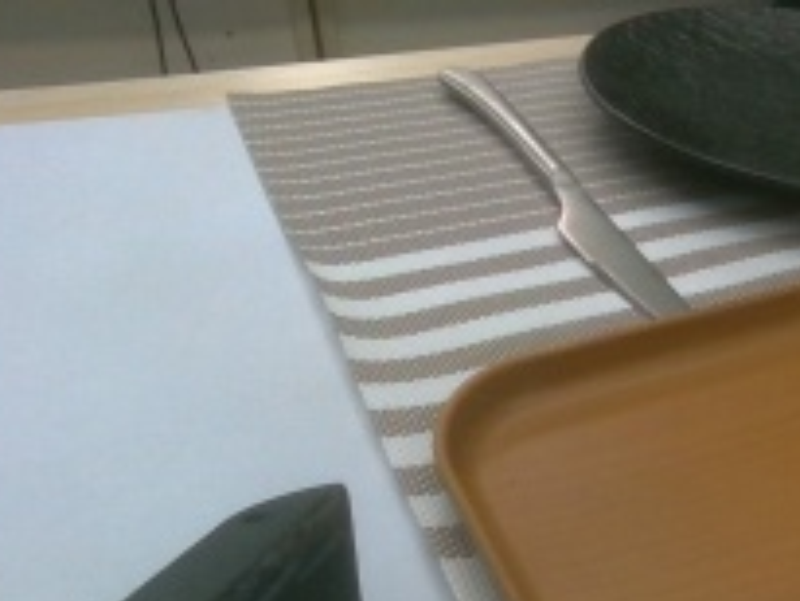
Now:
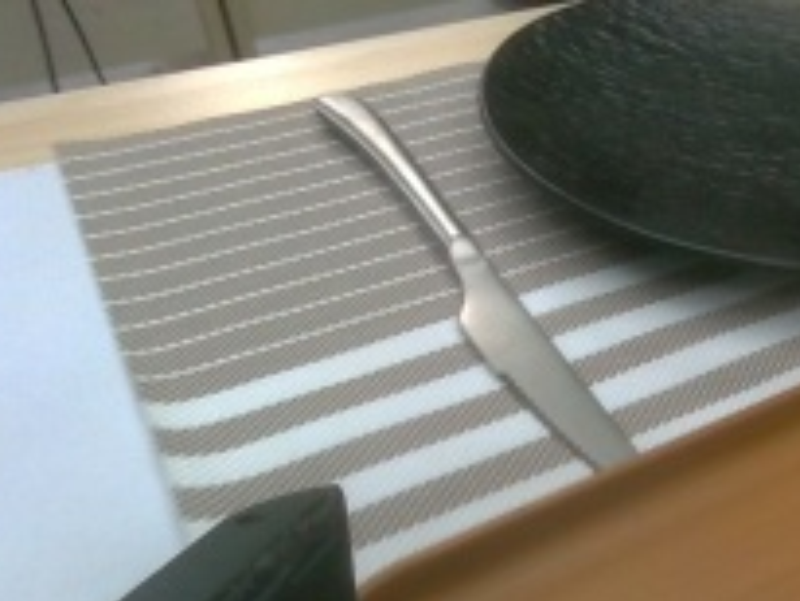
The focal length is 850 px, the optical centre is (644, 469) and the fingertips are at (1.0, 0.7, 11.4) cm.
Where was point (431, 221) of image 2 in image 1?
[536, 160]
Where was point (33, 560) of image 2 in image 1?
[226, 356]
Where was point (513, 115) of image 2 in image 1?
[607, 84]
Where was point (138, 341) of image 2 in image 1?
[300, 225]
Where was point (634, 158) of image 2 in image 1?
[706, 124]
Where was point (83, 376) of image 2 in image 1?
[258, 244]
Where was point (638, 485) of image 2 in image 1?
[700, 334]
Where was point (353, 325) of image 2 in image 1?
[472, 226]
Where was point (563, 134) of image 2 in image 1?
[649, 101]
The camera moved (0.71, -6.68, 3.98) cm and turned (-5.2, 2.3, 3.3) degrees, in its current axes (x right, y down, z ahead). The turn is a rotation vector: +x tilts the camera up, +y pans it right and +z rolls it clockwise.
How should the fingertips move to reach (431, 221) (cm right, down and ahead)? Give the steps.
In image 1: (536, 160)
Lens distortion: small
With the camera's turn undone = (536, 160) rotated by (5.2, -2.3, -3.3) degrees = (476, 75)
Shift in y = 75 - 221 = -146 px
Pixels from centre = 75 - 469 = -394 px
Depth = (focal length * move down - pixels from centre * move ahead) / shift = (850 * (-6.68) - (-394) * 3.98) / (-146) = (-5678 - (-1568.12)) / (-146) = -4109.88 / (-146) = 28.1 cm
Right of the camera = (x - centre x) * depth / focal length = (431 - 644) * 28.1 / 850 = -7.0 cm
Down from the camera = (y - centre y) * depth / focal length = (221 - 469) * 28.1 / 850 = -8.2 cm
Offset = (right, down, depth) - fingertips = (-7.0, -8.2, 28.1) - (1.0, 0.7, 11.4) = (-8.0, -8.9, 16.7) cm
Is that point where the fingertips would close? no
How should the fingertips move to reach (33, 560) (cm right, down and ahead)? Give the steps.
In image 1: (226, 356)
Lens distortion: small
With the camera's turn undone = (226, 356) rotated by (5.2, -2.3, -3.3) degrees = (168, 299)
Shift in y = 299 - 560 = -261 px
Pixels from centre = 299 - 469 = -170 px
Depth = (focal length * move down - pixels from centre * move ahead) / shift = (850 * (-6.68) - (-170) * 3.98) / (-261) = (-5678 - (-676.6)) / (-261) = -5001.4 / (-261) = 19.2 cm
Right of the camera: about -14.0 cm
Down from the camera: about 2.1 cm
Offset = (right, down, depth) - fingertips = (-14.0, 2.1, 19.2) - (1.0, 0.7, 11.4) = (-15.0, 1.4, 7.8) cm
Is that point where the fingertips would close? no
